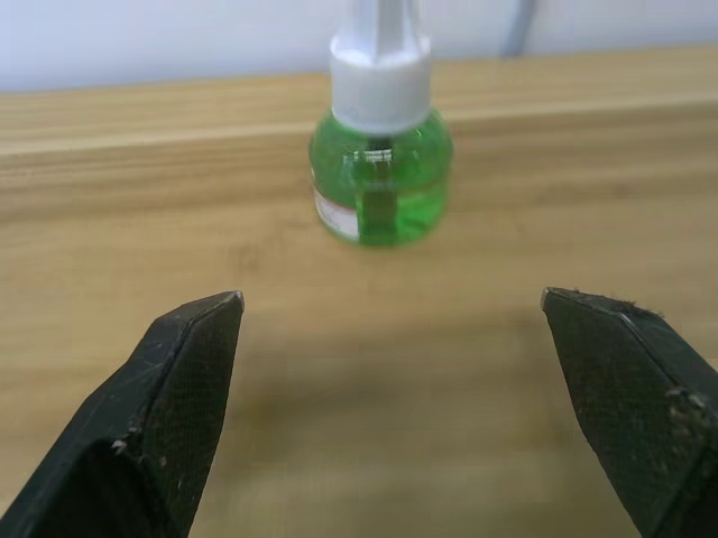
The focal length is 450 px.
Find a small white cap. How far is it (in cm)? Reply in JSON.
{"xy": [379, 49], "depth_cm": 11.3}
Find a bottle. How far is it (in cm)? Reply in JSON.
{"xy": [379, 148], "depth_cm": 12.6}
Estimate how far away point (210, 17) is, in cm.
21.8
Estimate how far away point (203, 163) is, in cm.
17.7
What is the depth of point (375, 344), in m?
0.115
